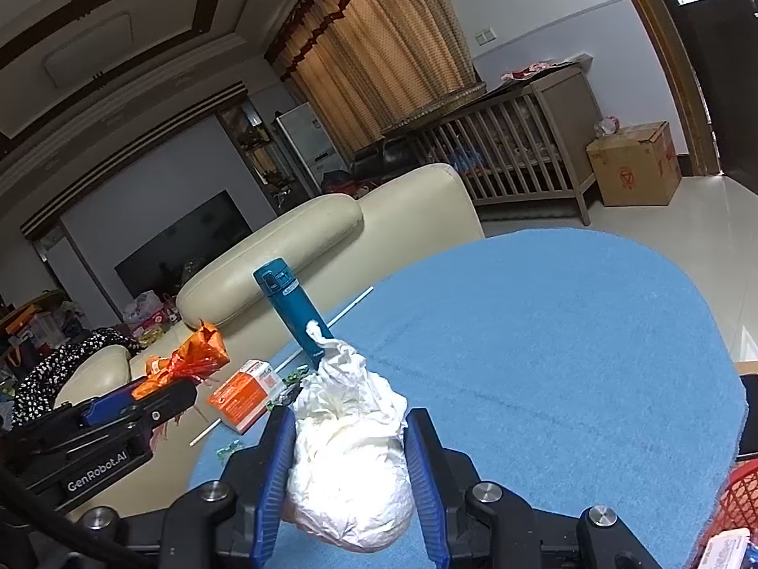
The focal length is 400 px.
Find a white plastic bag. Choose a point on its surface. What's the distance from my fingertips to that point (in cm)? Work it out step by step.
Where the fingertips would meet: at (348, 420), depth ≈ 12.9 cm
White plastic bag: at (350, 495), depth ≈ 9.6 cm
Forward = object depth − fingertip depth = 9.6 − 12.9 = -3.3 cm
Right of the fingertips ≈ 0.0 cm
Down from the fingertips ≈ 1.2 cm
Total distance = √(forward² + right² + down²) = √((-3.3)² + 0.0² + 1.2²) = 3.5 cm
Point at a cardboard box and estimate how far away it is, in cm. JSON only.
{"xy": [635, 165], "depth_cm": 154.9}
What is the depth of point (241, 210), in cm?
452.6
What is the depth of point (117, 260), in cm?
394.3
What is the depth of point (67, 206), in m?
3.59
